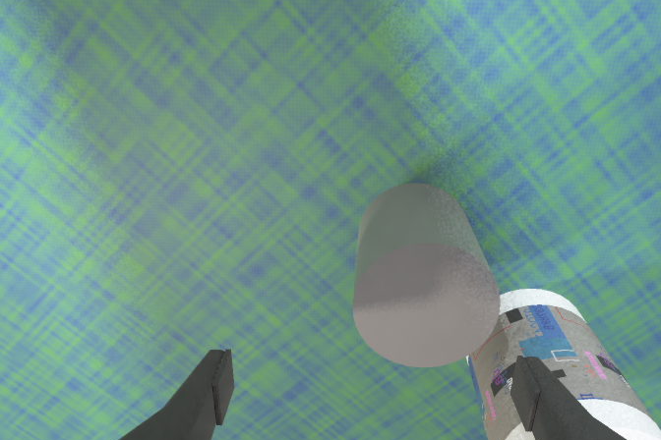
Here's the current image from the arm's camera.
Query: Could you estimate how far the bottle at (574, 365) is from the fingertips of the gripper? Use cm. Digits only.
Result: 8.6
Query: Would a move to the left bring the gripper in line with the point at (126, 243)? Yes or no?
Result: Yes.
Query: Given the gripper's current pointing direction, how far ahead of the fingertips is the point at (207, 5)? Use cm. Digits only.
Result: 9.0
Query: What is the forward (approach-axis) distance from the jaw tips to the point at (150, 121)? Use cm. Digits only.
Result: 9.2
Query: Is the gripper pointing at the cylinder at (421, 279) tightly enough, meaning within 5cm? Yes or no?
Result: Yes.
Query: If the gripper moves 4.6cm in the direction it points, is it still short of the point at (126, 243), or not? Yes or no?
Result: Yes.
